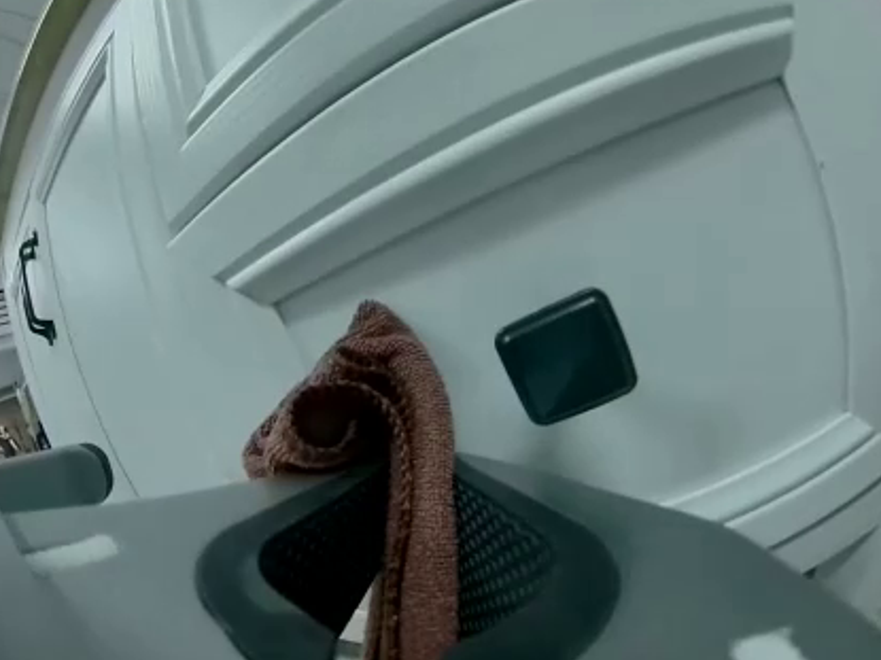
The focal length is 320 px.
Query: Check whether the width of the knob at column 569, row 357 is under 2 centimetres.
Result: no
Query: Range to the cloth at column 425, row 497? Measure in cm. Roughly is fine. Say it as you would aloud.
Result: eight centimetres
Query: Could you estimate how far the knob at column 569, row 357 is from the camera? Measure in cm. Roughly is fine. Say it as you would aloud.
Result: eight centimetres
Query: Tell me the distance between the cloth at column 425, row 497 and the knob at column 569, row 357. Measure in cm. Roughly is fine. Say it as you would aloud.
Result: six centimetres
